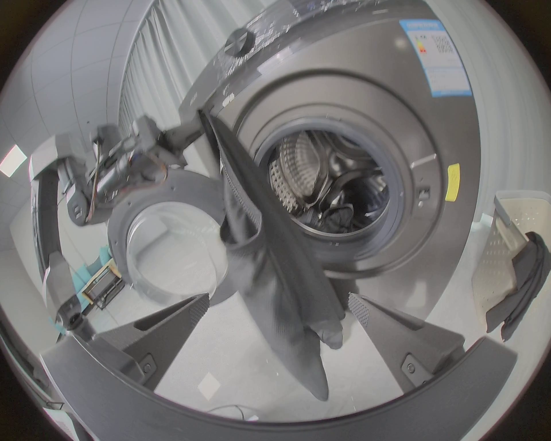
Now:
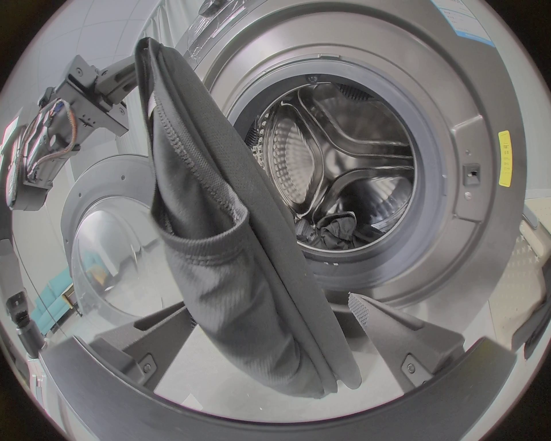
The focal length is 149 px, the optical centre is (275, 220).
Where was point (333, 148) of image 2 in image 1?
[336, 152]
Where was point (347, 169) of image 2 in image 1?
[349, 169]
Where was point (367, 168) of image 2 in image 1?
[365, 169]
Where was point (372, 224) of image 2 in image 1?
[367, 213]
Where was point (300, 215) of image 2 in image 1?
[308, 205]
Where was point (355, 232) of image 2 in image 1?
[352, 220]
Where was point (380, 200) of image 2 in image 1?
[376, 193]
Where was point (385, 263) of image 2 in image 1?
[367, 243]
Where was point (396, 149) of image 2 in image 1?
hidden
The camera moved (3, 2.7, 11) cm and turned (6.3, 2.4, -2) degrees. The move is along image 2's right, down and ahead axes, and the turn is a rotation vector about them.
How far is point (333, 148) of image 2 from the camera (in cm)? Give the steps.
In image 1: (336, 152)
Lens distortion: too large to triangulate
Estimated depth ≈ 37.5 cm
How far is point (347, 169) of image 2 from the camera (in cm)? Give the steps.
In image 1: (349, 169)
Lens distortion: too large to triangulate
Estimated depth ≈ 38.8 cm
